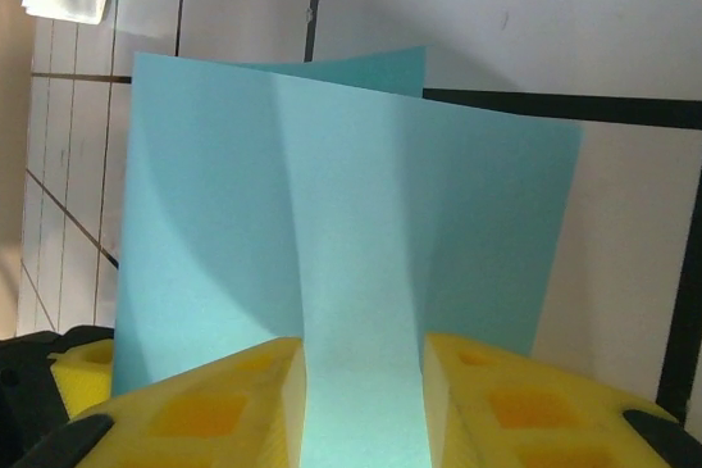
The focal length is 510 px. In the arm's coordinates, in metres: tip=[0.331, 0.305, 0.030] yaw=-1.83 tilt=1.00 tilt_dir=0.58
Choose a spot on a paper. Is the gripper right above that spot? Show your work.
Paper: pixel (342, 217)
Where the gripper would land: (393, 355)
Gap right in the picture ≈ -0.006 m
Gap up in the picture ≈ 0.026 m
Picture right, in the arm's axes = (cos(yaw), sin(yaw)) = (cos(-1.83), sin(-1.83)) = (-0.256, -0.967)
Picture up, in the arm's axes = (-sin(yaw), cos(yaw)) = (0.967, -0.256)
Move = gap right × picture right + gap up × picture up = -0.006 × (-0.256, -0.967) + 0.026 × (0.967, -0.256) = (0.027, -0.001) m
Target = tip + move = (0.331, 0.305) + (0.027, -0.001) = (0.358, 0.304) m
Distance to move = √(0.027² + (-0.001)²) = 0.027 m
Lined up (within 0.02 m)? 0.027 ≥ 0.02, so no
